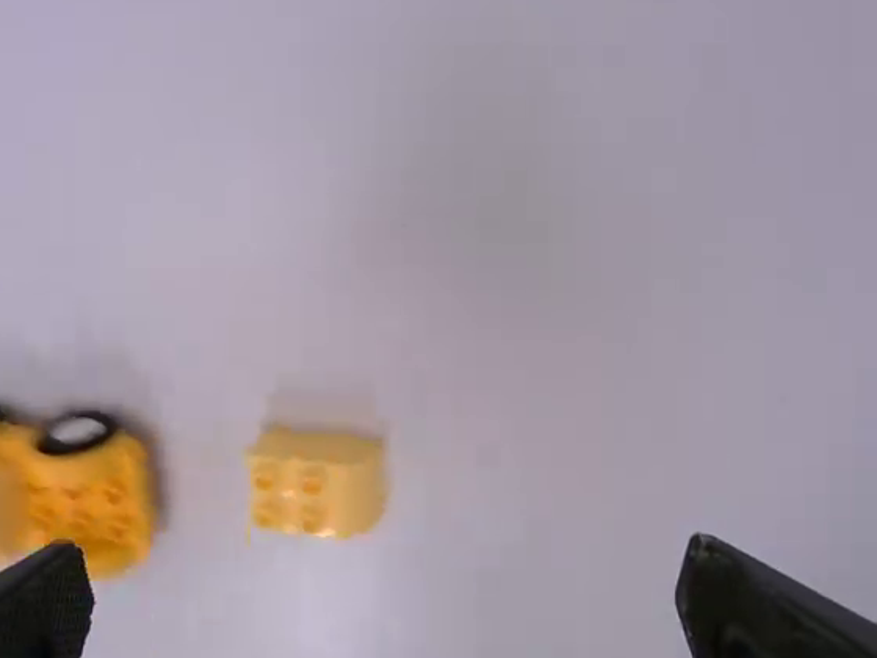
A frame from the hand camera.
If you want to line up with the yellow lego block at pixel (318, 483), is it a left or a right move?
Left.
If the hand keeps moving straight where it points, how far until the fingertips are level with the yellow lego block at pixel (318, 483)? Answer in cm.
10.1 cm.
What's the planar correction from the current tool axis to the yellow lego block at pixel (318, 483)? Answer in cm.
Left 2.2 cm / down 6.1 cm.
